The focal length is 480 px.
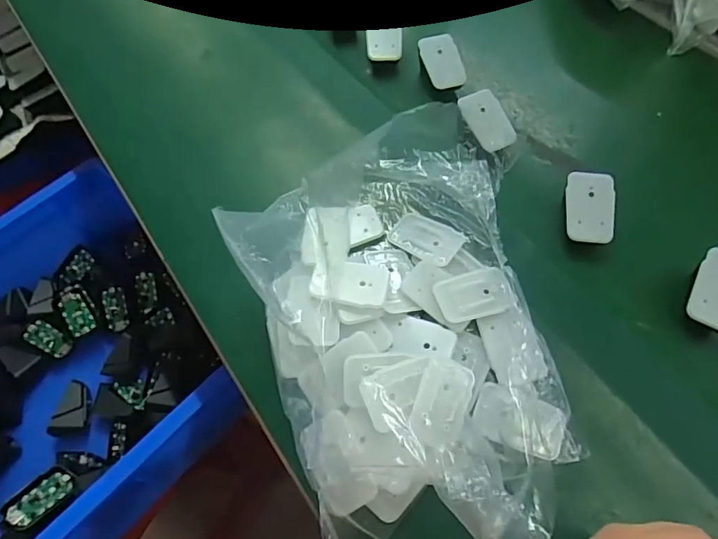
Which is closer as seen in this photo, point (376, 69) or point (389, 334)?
point (389, 334)

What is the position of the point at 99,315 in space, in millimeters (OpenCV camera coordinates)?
(-362, 65, 680)

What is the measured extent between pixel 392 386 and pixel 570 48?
61.0cm

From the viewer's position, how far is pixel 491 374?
0.399 meters

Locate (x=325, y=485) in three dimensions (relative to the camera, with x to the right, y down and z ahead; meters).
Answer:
(-0.025, 0.162, 0.358)

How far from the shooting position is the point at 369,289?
417 millimetres

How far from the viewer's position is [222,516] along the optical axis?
86.3 centimetres

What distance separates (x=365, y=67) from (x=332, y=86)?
4.7cm

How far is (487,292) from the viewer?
16.71 inches

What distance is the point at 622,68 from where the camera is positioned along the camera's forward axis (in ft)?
2.196

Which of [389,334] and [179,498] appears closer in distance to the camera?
[389,334]

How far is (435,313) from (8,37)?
0.888 metres

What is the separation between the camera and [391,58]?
0.572m

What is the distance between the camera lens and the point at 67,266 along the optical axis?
71.5 cm

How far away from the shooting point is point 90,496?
47.2 centimetres

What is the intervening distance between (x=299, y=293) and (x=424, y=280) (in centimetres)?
11.2

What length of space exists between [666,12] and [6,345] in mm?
962

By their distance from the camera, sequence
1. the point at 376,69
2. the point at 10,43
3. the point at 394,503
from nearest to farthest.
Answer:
the point at 394,503 < the point at 376,69 < the point at 10,43

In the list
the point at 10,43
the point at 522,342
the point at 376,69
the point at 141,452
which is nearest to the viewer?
the point at 522,342

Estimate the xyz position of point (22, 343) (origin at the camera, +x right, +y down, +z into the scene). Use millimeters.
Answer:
(-451, 100, 655)

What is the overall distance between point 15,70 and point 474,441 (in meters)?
0.901

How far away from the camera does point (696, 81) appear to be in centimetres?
61.1
